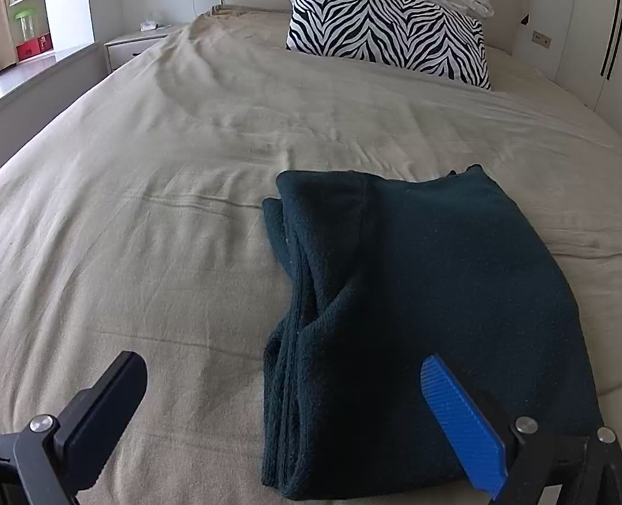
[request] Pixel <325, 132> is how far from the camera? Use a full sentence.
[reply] Relative to the camera, pixel <325, 132> sits at a depth of 43 cm.
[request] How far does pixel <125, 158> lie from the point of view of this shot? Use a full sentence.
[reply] The z-distance from the camera to pixel <125, 158> is 34 cm.
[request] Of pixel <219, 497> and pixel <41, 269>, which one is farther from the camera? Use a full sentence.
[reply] Of the pair pixel <41, 269> and pixel <219, 497>, the one farther out is pixel <41, 269>.
